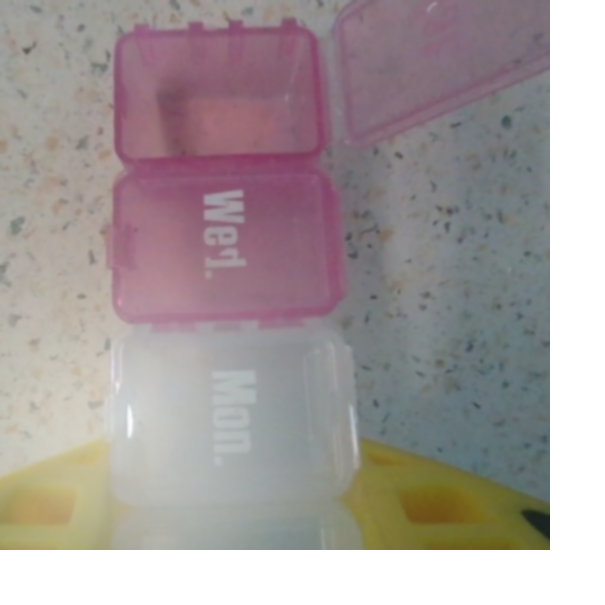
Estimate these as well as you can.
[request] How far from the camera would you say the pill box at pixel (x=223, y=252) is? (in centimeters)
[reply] 8.2
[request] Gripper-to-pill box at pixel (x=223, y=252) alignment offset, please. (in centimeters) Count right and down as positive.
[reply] -0.3, -4.1
